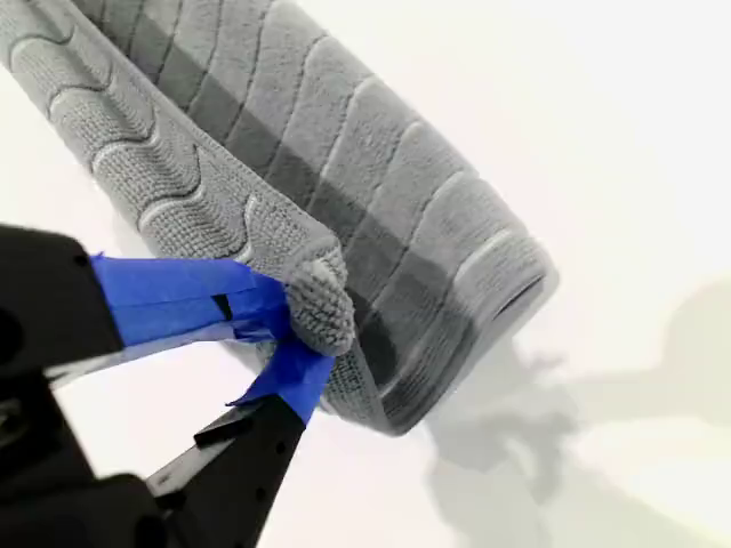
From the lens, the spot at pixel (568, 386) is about 18.9 cm away.
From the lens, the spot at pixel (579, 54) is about 16.8 cm away.
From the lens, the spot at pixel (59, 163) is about 30.6 cm away.
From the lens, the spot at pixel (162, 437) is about 29.5 cm away.
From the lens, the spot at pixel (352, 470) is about 23.2 cm away.
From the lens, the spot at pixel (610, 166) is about 16.9 cm away.
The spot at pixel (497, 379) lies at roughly 20.1 cm from the camera.
